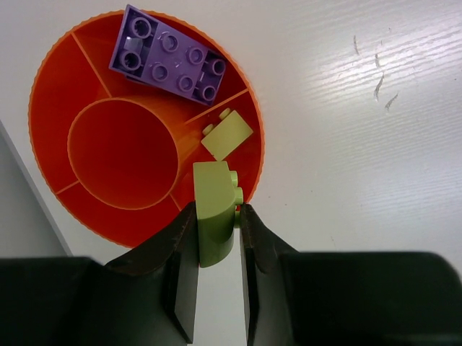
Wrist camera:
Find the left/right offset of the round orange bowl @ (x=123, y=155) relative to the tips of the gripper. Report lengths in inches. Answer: left by 2.8 inches
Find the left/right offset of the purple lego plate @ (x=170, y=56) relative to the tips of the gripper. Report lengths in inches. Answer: left by 1.0 inches
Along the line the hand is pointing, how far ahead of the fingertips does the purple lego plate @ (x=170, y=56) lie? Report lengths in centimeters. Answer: 6.1 centimeters
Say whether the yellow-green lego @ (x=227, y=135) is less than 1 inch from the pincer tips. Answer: nope
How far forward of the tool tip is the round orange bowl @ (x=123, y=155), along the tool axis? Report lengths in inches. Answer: 2.2 inches
